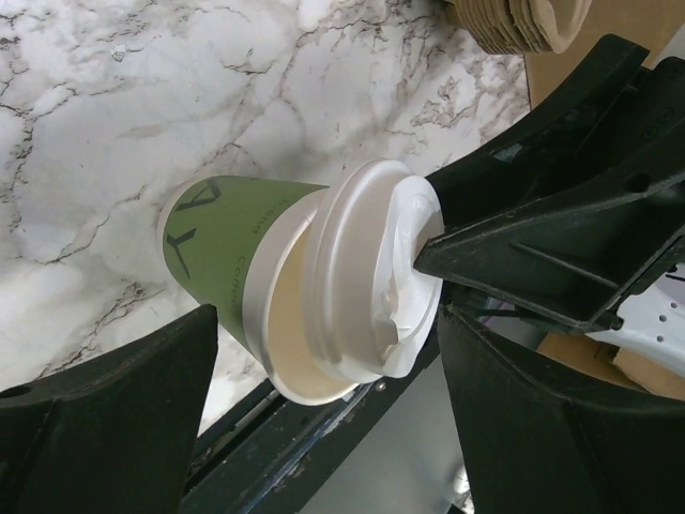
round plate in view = No
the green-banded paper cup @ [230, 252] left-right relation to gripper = left
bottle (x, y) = Bottle not found
